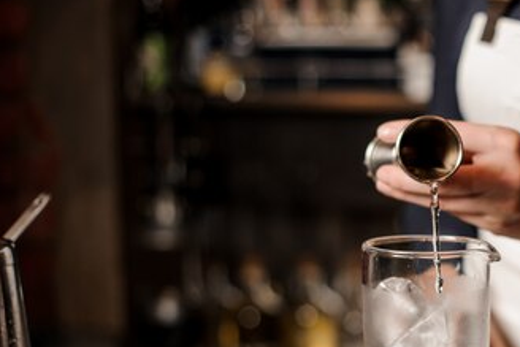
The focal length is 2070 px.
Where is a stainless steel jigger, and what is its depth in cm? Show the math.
Pixel: (419, 151)
Opposite edges: (365, 159), (462, 144)
Apparent size = √((462 - 365)² + (159 - 144)²) = 98 px
Physical size ≈ 6.3 cm
Distance = focal length × physical size / apparent size = 2070 × 6.3 / 98 = 133.1 cm
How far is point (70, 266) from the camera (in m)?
3.17
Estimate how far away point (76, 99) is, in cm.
312.2
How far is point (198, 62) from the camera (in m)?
3.08
